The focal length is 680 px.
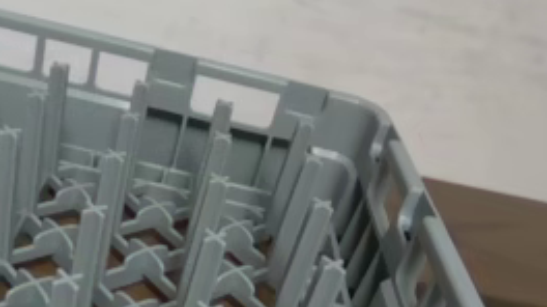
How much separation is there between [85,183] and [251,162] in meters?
0.123

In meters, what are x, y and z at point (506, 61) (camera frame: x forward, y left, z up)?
(0.630, -0.197, 0.077)

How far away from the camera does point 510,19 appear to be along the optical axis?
2.015 ft

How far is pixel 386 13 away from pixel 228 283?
306mm

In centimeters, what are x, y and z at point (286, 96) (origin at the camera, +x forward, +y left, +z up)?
(48.6, -0.7, 3.9)

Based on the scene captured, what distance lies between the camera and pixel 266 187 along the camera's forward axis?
51.1 cm

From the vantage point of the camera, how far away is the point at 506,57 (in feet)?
2.061

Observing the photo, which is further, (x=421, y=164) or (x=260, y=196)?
(x=421, y=164)

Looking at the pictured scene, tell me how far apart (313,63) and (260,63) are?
47 millimetres

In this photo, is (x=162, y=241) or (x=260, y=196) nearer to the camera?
(x=162, y=241)

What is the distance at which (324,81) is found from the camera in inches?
24.28

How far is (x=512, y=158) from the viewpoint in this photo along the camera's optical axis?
0.672 m

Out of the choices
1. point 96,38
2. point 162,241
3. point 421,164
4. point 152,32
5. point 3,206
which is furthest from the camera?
point 421,164

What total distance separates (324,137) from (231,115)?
2.82 inches

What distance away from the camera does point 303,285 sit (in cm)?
36.1

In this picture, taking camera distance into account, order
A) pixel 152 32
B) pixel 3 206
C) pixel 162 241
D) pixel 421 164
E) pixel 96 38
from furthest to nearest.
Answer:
pixel 421 164, pixel 152 32, pixel 96 38, pixel 162 241, pixel 3 206

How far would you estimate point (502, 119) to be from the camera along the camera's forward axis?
653 mm

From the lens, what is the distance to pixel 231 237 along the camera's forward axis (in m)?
0.434

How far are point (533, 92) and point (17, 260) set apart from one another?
479 millimetres

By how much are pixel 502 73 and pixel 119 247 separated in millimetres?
393

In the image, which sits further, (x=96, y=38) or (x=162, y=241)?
(x=96, y=38)

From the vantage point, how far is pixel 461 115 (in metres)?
0.647

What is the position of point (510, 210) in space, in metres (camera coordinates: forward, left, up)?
(0.653, -0.213, -0.054)
